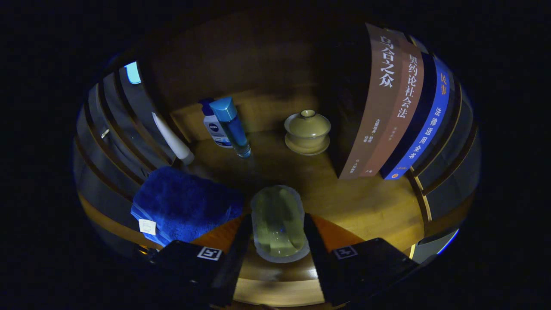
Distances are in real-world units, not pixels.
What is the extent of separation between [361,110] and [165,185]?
283 mm

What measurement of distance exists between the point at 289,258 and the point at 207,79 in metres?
0.365

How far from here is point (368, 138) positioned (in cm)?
13.5

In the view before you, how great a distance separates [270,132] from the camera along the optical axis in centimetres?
32.3

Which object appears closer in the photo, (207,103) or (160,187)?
(160,187)

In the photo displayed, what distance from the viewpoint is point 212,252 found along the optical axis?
0.206ft

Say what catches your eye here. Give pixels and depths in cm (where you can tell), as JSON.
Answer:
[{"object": "blue-capped clear bottle", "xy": [234, 127]}, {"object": "saucer", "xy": [308, 152], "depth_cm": 25.1}, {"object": "folded blue towel", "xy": [185, 204], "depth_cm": 15.3}, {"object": "white lotion bottle", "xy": [214, 127], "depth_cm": 25.1}, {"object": "wooden back panel", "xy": [241, 64], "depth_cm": 19.0}, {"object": "white tube", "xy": [171, 137], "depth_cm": 23.3}]

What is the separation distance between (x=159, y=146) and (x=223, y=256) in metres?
0.314

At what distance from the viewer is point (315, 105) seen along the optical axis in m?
0.268

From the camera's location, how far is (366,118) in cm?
11.2

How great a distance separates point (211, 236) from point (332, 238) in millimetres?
97

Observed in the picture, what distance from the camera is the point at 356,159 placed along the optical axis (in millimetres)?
170

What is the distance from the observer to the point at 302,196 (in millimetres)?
209

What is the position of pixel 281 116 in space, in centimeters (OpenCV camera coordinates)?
(0.7, -11.2, 29.7)

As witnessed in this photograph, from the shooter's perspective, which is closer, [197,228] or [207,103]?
[197,228]

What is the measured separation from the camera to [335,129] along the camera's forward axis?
214 mm

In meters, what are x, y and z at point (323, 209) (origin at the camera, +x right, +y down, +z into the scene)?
(0.067, 0.082, 0.190)
